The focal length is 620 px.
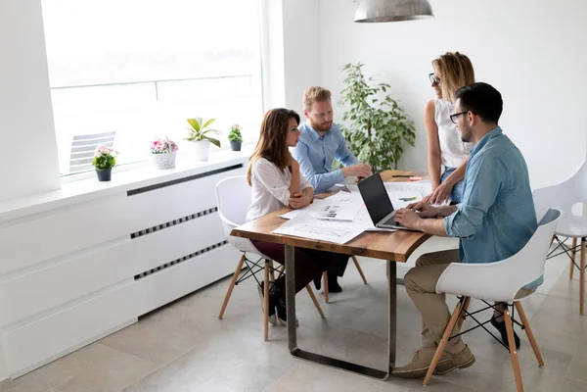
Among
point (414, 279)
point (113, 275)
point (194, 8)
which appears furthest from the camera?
point (194, 8)

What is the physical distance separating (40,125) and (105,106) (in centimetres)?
71

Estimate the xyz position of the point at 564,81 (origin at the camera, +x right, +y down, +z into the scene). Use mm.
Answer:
(2152, -904, 4953)

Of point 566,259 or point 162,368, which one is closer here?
point 162,368

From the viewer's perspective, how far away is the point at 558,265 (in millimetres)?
4836

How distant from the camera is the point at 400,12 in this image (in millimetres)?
3047

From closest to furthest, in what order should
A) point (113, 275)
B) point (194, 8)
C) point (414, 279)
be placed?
point (414, 279), point (113, 275), point (194, 8)

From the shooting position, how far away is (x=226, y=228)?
3826 mm

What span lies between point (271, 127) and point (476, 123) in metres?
1.23

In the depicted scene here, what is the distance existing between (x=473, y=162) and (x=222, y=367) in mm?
1706

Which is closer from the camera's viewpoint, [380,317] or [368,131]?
[380,317]

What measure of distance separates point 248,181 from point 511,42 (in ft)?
8.85

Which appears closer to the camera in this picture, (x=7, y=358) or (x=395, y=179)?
(x=7, y=358)

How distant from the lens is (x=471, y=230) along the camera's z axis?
2.87m

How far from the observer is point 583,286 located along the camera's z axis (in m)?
3.97

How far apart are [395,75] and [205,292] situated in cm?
267

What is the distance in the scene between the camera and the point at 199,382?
3.25 meters

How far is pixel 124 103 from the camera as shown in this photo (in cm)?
434

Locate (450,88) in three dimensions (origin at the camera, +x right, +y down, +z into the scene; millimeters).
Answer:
(906, -618, 3604)

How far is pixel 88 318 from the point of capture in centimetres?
369

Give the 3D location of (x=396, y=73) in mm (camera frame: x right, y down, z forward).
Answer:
(941, -1120, 5699)

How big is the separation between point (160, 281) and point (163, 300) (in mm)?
137

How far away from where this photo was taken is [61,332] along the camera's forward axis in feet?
11.6
